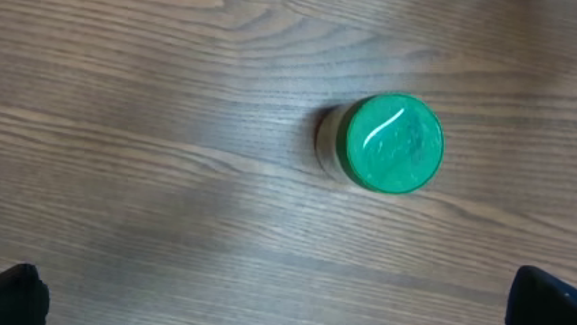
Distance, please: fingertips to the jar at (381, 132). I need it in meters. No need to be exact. 0.20
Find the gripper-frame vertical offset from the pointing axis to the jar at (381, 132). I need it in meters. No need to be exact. down: 0.05
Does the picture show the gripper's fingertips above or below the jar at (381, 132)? below
